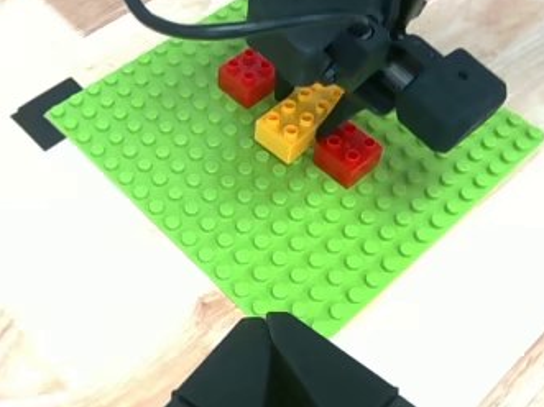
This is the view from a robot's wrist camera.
Compute the depth of the spot at [115, 209] in camera coordinates. (in centimeters)
41.2 cm

From the camera's point of view, is the spot at [30, 268] or the spot at [357, 56] farther away?
The spot at [30, 268]

What's the range from the camera to the spot at [161, 114] (centimeters)?
46.3 cm

distance camera the spot at [324, 112]
(in centimeters)
44.3 cm

Camera distance of the spot at [513, 117] (centimeters)?
48.6 cm

